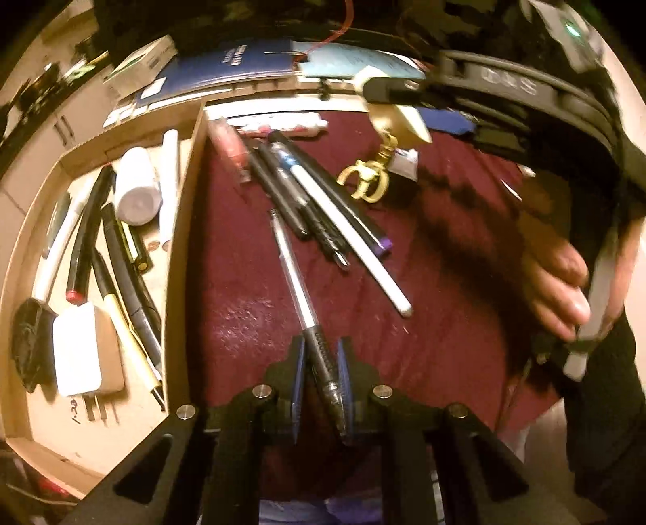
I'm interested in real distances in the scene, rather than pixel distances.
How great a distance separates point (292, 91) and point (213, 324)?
10.39 inches

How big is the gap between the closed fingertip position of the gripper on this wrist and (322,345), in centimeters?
0.7

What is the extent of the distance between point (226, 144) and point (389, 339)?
179mm

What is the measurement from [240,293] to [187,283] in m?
0.035

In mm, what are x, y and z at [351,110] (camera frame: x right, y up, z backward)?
(37, 188, -234)

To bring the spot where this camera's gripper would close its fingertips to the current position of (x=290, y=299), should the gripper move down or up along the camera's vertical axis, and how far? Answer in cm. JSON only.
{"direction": "up", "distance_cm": 2.3}

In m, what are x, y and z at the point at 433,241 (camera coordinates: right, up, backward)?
(0.082, 0.026, -0.165)

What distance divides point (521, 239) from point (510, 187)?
80 millimetres

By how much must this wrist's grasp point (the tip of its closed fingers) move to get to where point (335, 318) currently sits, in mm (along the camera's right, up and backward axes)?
(9, 12, -4)

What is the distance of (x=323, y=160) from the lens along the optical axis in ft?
0.627

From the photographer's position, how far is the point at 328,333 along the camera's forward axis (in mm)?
131

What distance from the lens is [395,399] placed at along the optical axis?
7.1 cm

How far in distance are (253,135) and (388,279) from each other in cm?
17.5

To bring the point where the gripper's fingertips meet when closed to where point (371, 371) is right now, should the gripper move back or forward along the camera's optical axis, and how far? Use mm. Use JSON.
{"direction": "back", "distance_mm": 40}

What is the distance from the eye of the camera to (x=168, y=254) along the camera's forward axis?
10.2cm

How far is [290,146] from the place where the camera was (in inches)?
6.69

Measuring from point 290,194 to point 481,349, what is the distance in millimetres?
165

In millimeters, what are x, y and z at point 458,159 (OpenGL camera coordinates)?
(151, 128, -218)

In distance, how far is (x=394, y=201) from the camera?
0.178 m

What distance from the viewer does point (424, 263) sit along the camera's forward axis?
156mm

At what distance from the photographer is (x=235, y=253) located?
14.7 cm

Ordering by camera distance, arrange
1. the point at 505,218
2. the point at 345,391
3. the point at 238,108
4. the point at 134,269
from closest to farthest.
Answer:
1. the point at 345,391
2. the point at 134,269
3. the point at 505,218
4. the point at 238,108

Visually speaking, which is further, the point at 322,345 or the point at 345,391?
the point at 322,345

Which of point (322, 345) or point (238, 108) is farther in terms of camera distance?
point (238, 108)

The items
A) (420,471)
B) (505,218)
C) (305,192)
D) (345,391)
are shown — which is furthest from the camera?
(505,218)

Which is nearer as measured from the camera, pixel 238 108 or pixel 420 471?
pixel 420 471

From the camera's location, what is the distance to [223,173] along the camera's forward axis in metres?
0.176
